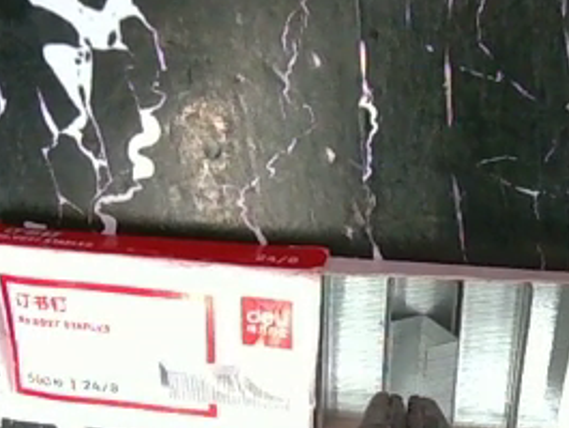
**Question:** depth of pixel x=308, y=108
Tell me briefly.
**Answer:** That's 15.8cm.

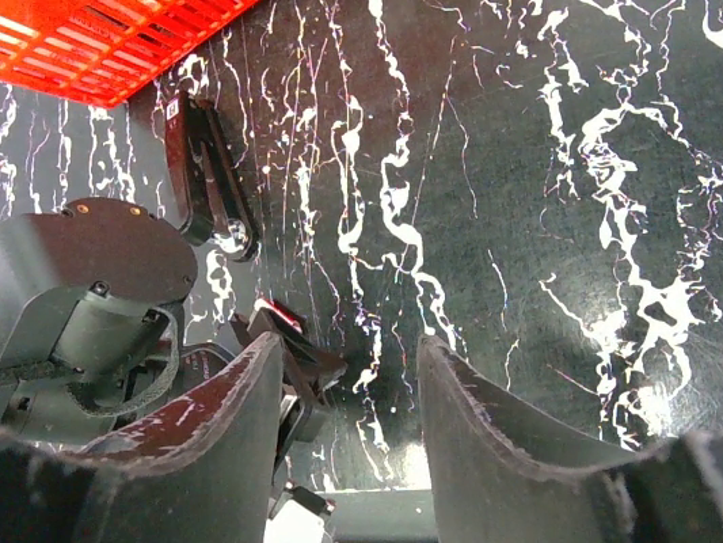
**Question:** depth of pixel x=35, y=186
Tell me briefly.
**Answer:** That's 58.4cm.

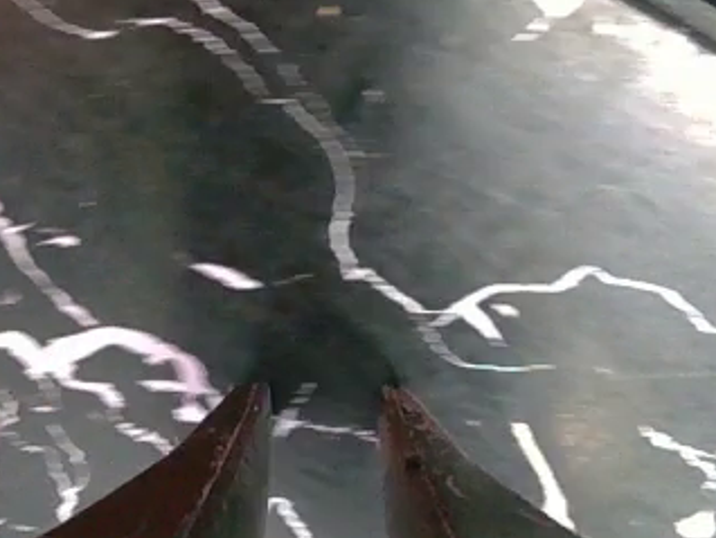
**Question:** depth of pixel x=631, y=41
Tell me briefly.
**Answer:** That's 13.1cm.

